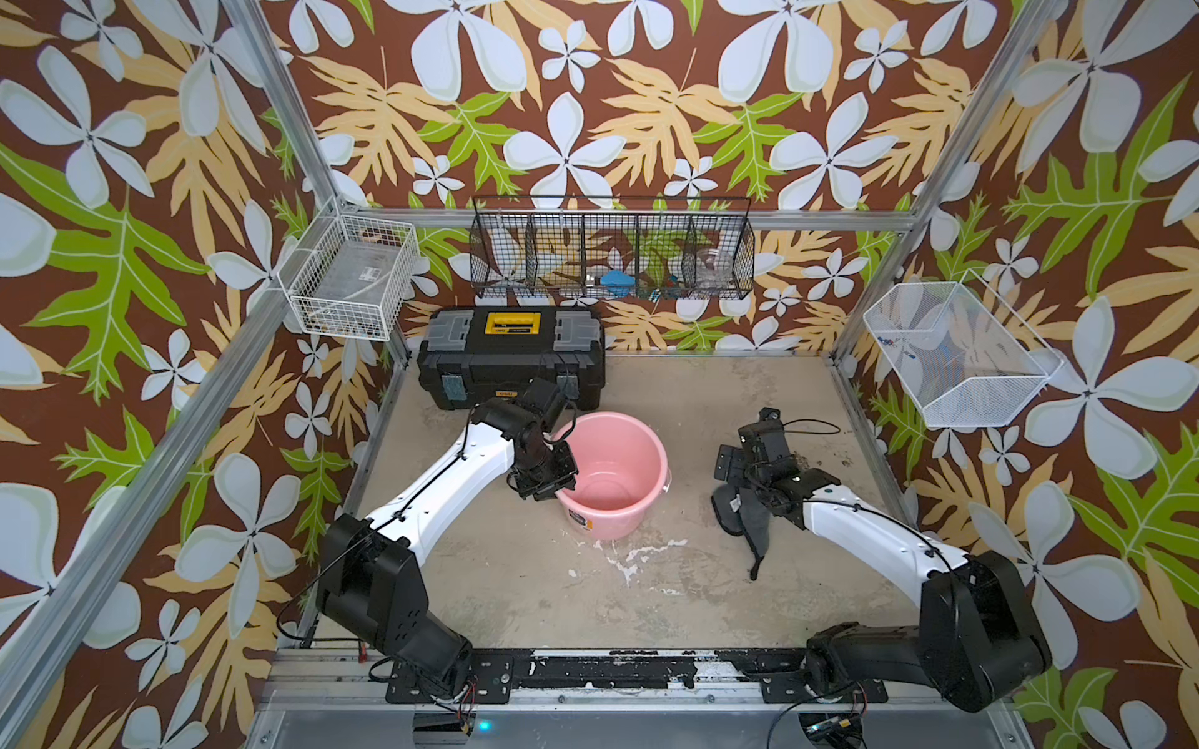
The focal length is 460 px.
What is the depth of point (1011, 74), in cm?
74.4
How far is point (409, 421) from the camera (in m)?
1.112
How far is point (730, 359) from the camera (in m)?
1.225
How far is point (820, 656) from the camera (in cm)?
67.0
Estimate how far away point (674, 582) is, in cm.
86.1
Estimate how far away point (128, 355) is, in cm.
52.6
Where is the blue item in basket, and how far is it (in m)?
(619, 283), 0.962 m
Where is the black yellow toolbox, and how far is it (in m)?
(474, 358), 0.983 m
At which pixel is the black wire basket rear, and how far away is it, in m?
(585, 244), 0.990 m
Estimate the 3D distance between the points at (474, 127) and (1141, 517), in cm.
111.9
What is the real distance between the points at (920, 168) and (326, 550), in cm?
116.3
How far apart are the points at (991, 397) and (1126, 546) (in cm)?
28.2
